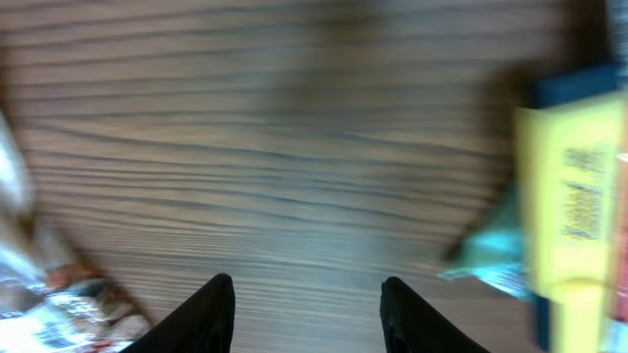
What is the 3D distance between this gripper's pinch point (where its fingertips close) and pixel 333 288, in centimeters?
8.4

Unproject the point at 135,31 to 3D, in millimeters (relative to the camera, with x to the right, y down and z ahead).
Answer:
(-68, -56, 123)

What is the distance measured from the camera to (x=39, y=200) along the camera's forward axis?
0.529 ft

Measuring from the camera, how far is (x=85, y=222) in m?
0.166

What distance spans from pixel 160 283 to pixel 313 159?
0.119 meters

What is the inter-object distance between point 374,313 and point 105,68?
0.178 meters

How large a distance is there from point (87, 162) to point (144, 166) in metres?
0.028

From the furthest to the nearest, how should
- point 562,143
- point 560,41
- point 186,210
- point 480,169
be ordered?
point 186,210 → point 480,169 → point 560,41 → point 562,143

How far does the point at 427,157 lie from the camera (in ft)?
0.446

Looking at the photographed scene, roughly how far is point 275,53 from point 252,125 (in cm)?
3.1

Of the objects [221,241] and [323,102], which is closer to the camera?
[323,102]

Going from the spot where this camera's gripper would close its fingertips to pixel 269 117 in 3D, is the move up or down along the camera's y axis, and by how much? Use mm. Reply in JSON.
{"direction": "up", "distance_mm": 59}

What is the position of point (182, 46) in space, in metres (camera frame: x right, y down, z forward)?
(-0.050, -0.050, 0.124)

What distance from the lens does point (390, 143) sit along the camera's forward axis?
135 mm

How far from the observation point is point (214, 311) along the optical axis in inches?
2.98

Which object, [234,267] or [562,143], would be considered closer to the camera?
[562,143]

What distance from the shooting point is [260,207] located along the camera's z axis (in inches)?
6.05

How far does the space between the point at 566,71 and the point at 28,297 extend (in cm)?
25.6

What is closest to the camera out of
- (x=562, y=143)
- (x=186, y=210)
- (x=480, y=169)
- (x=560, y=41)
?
(x=562, y=143)

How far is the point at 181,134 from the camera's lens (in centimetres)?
14.0

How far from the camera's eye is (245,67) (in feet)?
0.411

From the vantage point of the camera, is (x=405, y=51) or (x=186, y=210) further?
(x=186, y=210)

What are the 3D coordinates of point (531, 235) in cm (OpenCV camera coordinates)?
(7.7, 2.1, 11.0)

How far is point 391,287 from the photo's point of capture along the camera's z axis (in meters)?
0.085

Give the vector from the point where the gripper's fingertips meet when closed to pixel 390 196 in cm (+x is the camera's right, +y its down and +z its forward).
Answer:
(3.6, -2.5, 5.1)

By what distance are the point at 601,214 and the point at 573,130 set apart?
33 mm

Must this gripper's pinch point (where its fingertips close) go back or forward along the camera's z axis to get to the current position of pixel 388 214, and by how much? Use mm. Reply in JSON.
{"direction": "forward", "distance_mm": 55}
